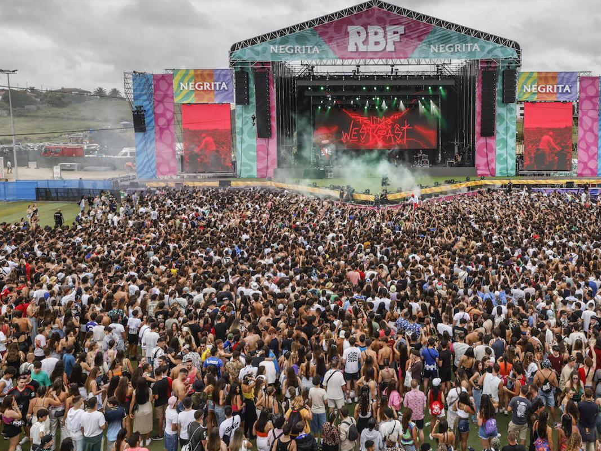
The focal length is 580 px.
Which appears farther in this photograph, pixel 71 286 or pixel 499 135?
pixel 499 135

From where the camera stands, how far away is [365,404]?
7437mm

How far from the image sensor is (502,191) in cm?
3437

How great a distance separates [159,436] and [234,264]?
22.3 ft

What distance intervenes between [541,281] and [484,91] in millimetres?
30283

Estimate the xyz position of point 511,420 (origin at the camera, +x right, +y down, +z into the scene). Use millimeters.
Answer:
(2787, 2579, 7669)

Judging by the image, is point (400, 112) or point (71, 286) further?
point (400, 112)

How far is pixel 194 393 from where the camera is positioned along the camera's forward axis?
7.81 m

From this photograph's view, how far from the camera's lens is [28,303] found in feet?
37.5

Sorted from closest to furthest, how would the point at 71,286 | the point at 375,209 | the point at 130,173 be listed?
the point at 71,286, the point at 375,209, the point at 130,173

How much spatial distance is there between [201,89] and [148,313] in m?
32.7

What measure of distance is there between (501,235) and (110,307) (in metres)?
12.3

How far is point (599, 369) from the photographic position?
838 cm

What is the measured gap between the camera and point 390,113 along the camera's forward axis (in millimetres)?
42776

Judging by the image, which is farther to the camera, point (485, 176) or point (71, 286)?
point (485, 176)

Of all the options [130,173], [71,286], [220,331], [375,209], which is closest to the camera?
[220,331]

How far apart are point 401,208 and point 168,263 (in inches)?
501

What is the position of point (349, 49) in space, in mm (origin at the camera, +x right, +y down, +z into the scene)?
(3413, -12167, 39984)

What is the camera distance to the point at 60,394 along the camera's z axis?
7.78 metres

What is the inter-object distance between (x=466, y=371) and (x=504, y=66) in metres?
36.1

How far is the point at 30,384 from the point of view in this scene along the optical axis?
8.09 m

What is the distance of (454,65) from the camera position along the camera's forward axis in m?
42.9

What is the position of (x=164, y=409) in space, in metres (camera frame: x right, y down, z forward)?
(-1.99, 2.69, 8.41)
